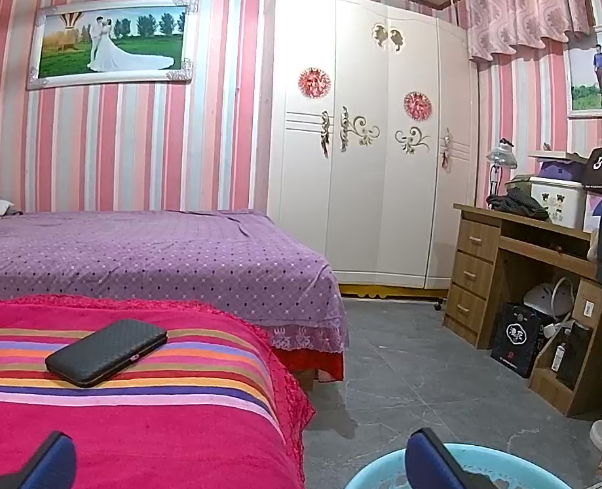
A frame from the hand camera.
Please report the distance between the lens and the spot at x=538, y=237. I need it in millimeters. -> 1756 mm
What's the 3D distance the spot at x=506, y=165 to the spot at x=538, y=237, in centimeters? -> 55.5 cm
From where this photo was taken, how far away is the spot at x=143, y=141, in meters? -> 2.859 m
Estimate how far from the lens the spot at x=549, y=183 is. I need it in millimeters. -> 1904 mm
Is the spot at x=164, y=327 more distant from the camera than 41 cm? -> yep
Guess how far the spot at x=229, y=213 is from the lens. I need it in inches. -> 104.7 in
